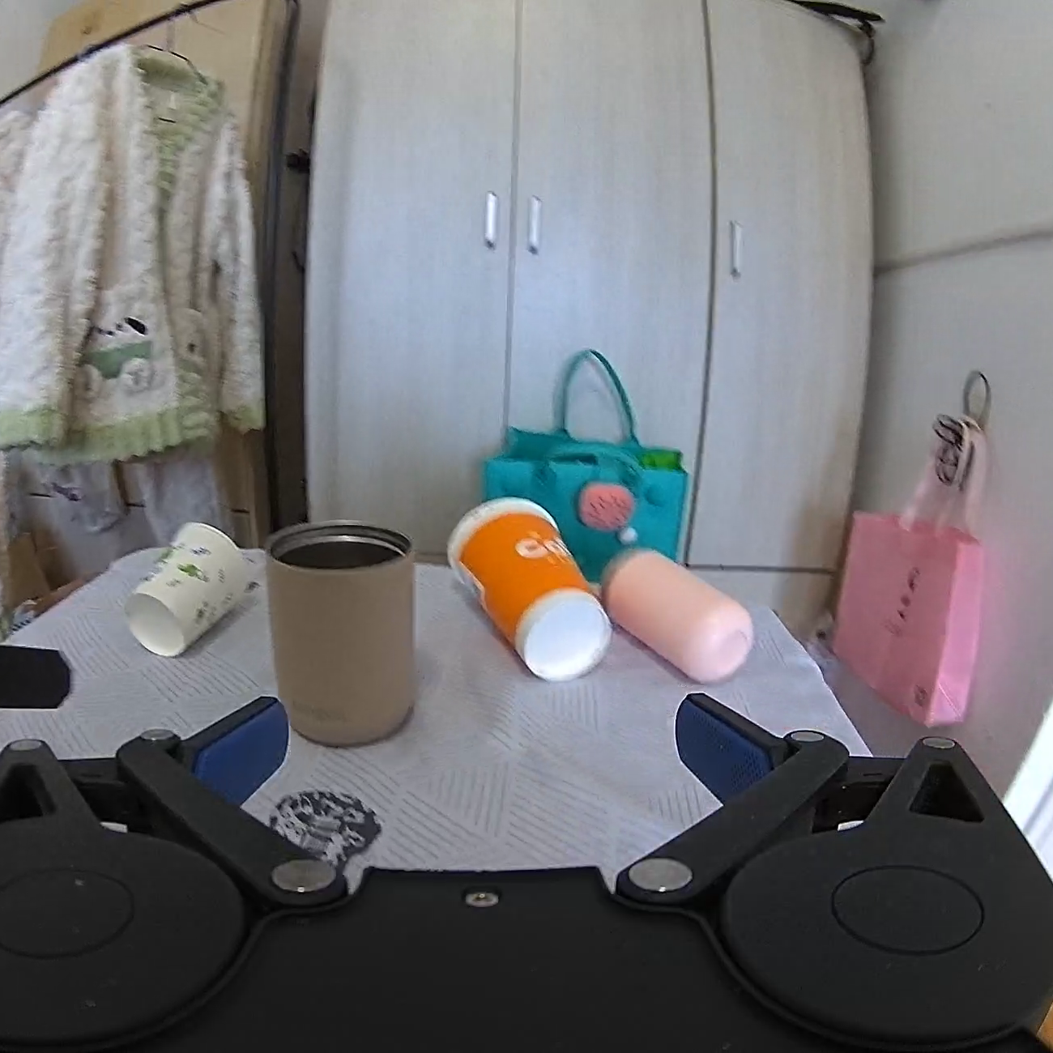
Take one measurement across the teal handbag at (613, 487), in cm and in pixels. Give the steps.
True size ≈ 27.7 cm
Opposite edges: (549, 431), (679, 545)
Apparent size = √((679 - 549)² + (545 - 431)²) = 173 px
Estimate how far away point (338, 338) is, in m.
0.97
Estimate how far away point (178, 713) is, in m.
0.32
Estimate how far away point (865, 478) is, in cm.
101.6
